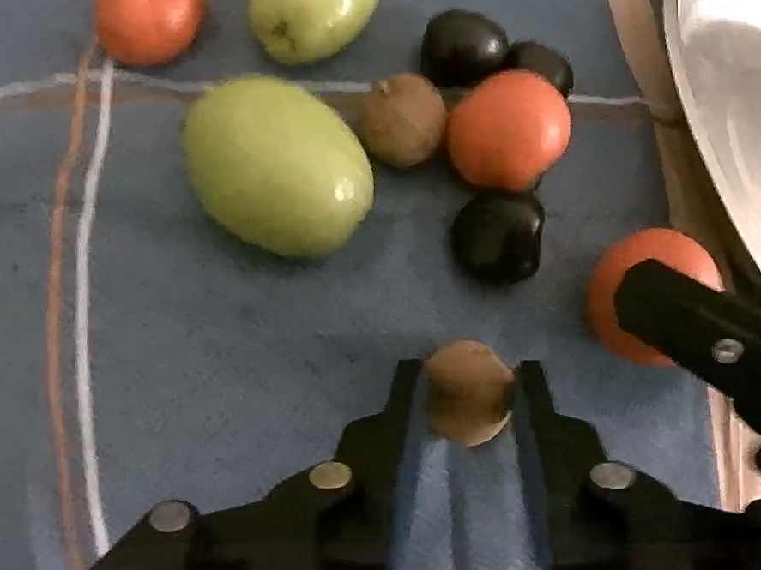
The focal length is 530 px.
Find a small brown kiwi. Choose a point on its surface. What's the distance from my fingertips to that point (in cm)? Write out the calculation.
Where the fingertips would meet: at (459, 371), depth ≈ 13.1 cm
Small brown kiwi: at (468, 388), depth ≈ 12.2 cm
Forward = object depth - fingertip depth = 12.2 - 13.1 = -0.9 cm
Right of the fingertips ≈ 0.2 cm
Down from the fingertips ≈ 0.2 cm
Total distance = sqrt(forward^2 + right^2 + down^2) = sqrt((-0.9)^2 + 0.2^2 + 0.2^2) = 0.9 cm
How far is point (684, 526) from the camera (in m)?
0.061
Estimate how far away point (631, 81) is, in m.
0.198
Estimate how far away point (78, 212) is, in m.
0.120
